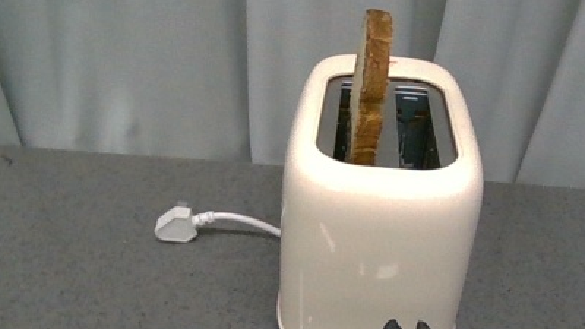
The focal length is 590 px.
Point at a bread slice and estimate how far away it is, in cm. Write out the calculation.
Location: (369, 82)
Endpoints: (359, 164), (378, 10)
Size in pixels = sqrt((378 - 359)^2 + (164 - 10)^2) = 155 px
Physical size ≈ 9.7 cm
Depth = focal length * physical size / size in pixels = 590 * 9.7 / 155 = 36.9 cm
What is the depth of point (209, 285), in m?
0.506
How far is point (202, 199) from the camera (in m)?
0.613
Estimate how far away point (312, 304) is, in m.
0.398
